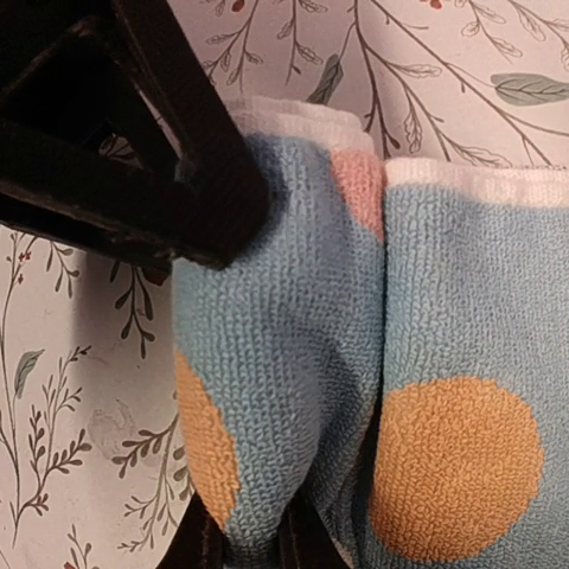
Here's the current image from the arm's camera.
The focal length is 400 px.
Before approaching the towel at [406, 355], how far must I move horizontally and vertically to be lined up? In millimetres, please.
Right: 32 millimeters, then up: 40 millimeters.

Give the depth of the towel at [406, 355] relative to the camera. In millimetres, please.
~78 millimeters.

